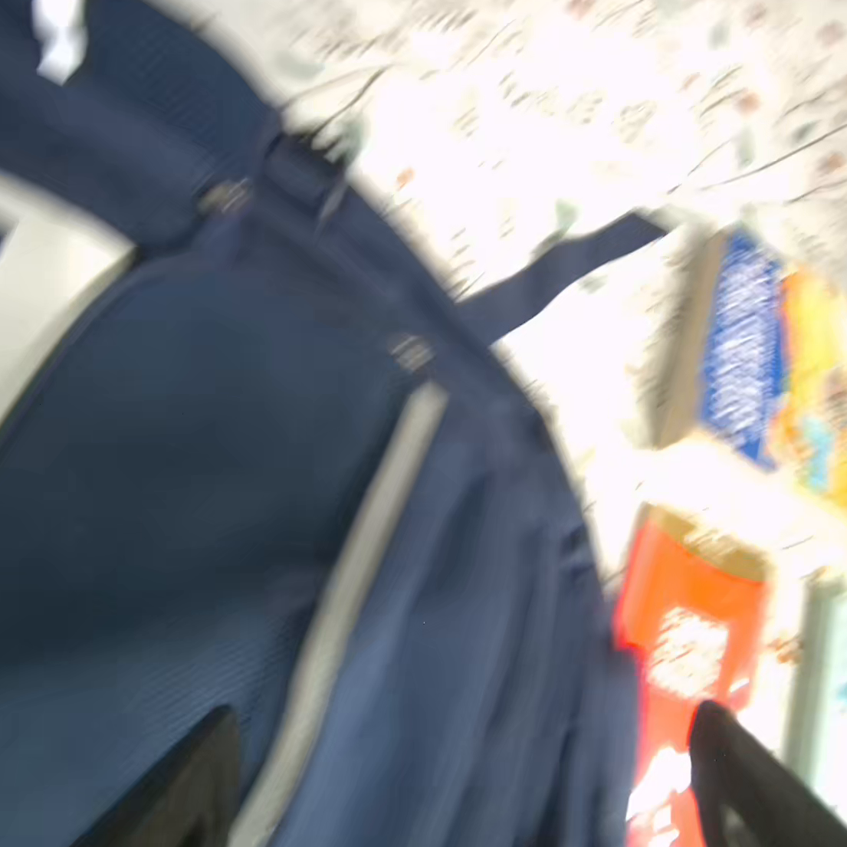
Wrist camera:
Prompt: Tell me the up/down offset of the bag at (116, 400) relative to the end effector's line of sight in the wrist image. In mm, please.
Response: up: 24 millimetres

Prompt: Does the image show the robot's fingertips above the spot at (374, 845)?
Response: yes

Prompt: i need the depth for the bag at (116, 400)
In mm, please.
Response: approx. 163 millimetres

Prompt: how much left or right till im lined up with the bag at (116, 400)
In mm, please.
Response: left: 107 millimetres

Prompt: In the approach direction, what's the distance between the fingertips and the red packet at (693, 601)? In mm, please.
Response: approx. 132 millimetres

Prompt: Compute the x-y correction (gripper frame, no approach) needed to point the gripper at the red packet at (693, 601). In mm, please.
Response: right: 118 millimetres and down: 96 millimetres

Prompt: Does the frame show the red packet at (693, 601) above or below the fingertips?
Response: above

